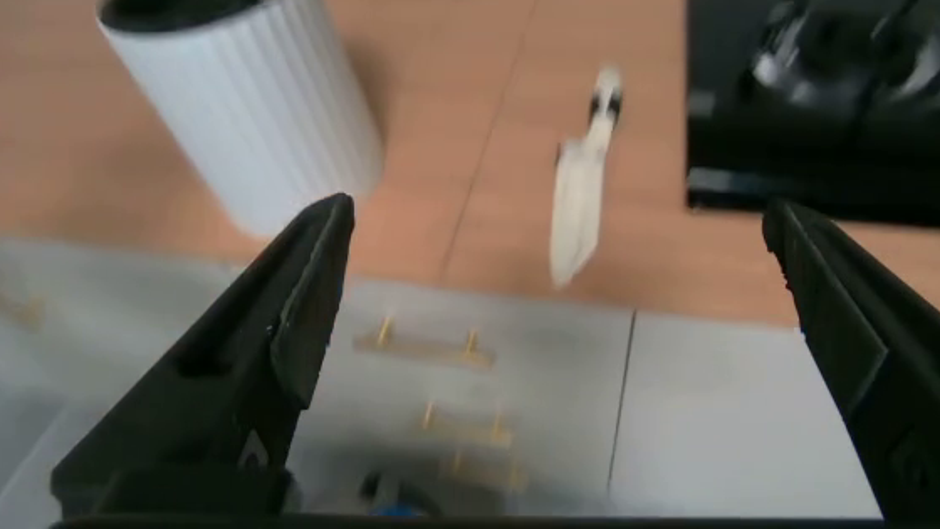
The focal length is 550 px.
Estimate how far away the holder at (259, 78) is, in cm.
39.9
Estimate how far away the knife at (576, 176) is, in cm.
45.3
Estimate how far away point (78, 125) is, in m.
0.580
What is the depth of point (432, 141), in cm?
50.9
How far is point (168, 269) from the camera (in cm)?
49.1
